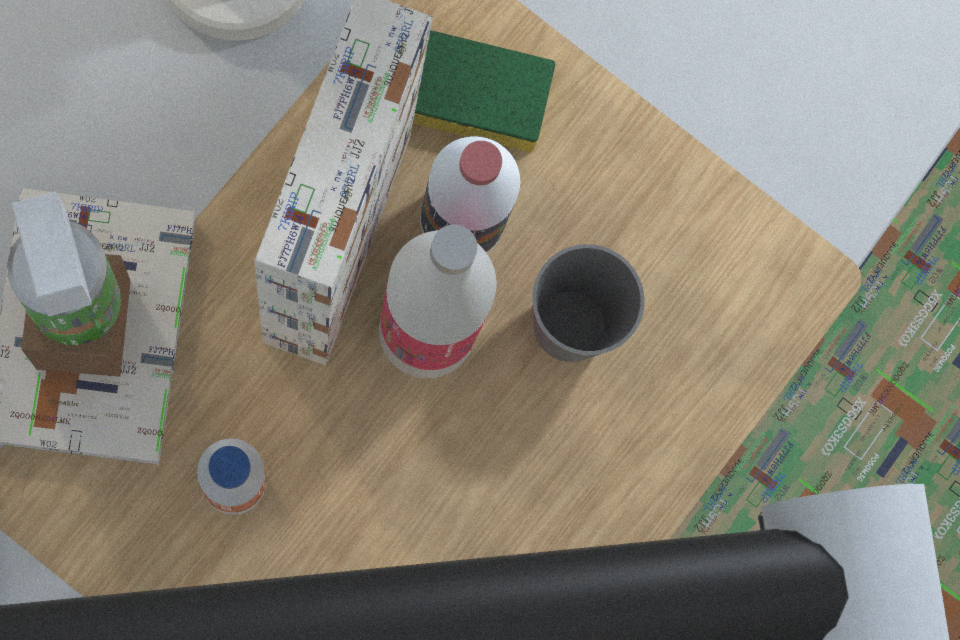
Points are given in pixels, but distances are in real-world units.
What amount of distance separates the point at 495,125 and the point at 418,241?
0.22 metres

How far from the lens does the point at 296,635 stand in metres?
0.88

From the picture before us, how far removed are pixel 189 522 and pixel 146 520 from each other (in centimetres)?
3.3

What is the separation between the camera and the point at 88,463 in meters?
1.61

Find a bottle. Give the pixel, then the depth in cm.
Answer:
(232, 476), 150.9 cm

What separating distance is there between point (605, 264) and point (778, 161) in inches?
8.10

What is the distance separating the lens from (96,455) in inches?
63.37

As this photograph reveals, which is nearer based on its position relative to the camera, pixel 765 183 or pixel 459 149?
pixel 459 149

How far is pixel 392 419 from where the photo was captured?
5.365 feet

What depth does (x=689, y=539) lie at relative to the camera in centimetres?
98.8

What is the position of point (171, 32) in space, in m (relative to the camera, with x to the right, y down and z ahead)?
(-0.248, -0.231, 1.679)

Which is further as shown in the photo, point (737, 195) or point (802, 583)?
point (737, 195)

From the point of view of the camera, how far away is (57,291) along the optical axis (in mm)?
1334

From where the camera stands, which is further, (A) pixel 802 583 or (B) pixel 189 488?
(B) pixel 189 488

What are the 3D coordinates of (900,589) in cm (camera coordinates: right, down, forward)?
(19.9, 12.8, 98.9)

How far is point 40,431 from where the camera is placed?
1592 mm

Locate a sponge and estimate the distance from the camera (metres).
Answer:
(483, 91), 1.653 metres

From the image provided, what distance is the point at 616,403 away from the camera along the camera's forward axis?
165.3 cm

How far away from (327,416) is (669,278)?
0.29 metres
